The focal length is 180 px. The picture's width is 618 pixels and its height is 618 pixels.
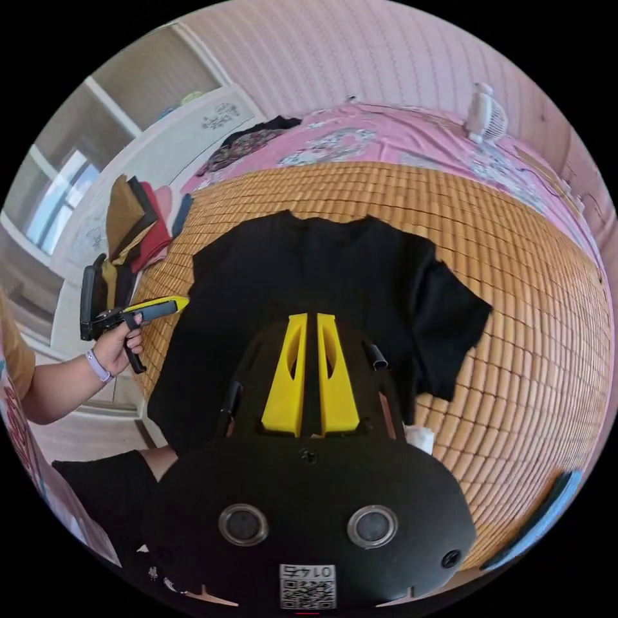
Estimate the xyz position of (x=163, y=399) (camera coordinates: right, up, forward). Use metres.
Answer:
(-0.333, -0.193, 0.305)

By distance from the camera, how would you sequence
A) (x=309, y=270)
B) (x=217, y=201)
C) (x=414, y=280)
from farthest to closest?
1. (x=217, y=201)
2. (x=309, y=270)
3. (x=414, y=280)

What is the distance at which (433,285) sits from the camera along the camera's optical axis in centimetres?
21.4

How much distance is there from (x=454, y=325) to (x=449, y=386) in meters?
0.080

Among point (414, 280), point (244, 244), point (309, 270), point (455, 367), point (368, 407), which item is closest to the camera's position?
point (368, 407)

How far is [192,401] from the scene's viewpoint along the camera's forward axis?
0.910ft

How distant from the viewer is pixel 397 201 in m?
0.294

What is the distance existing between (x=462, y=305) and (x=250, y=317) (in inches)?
13.01

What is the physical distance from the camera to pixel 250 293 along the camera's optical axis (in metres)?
0.317

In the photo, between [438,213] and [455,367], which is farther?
[438,213]

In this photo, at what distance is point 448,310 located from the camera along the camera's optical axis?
20.2 cm

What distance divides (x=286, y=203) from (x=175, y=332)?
408 millimetres

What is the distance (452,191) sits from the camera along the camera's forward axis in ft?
0.863

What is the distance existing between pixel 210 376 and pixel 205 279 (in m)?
0.221

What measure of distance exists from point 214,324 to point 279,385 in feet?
0.992

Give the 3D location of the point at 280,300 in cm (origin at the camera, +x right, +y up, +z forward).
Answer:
(-4.8, 2.4, 29.2)

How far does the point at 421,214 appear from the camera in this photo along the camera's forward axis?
0.268 meters

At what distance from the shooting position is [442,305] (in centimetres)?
20.6

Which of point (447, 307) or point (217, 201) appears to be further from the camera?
point (217, 201)

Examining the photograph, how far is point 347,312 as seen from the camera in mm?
250

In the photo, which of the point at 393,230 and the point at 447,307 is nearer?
the point at 447,307

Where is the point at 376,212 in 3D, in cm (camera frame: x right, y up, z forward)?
(12.8, 19.6, 29.9)

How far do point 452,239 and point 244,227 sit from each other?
1.463ft
